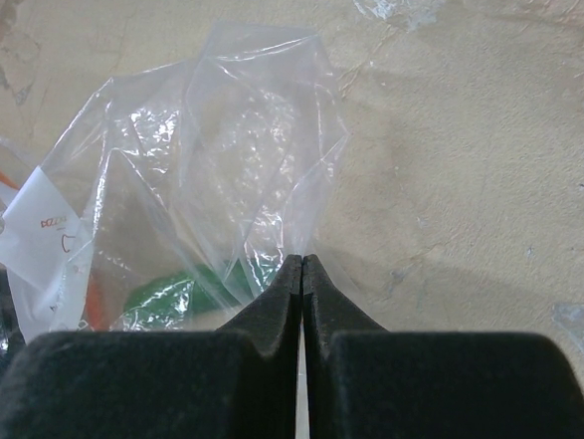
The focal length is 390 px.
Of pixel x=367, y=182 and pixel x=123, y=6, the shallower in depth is pixel x=367, y=182.
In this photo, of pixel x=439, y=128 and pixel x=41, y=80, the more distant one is pixel x=41, y=80.
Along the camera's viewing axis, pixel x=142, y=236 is 26.0cm out.
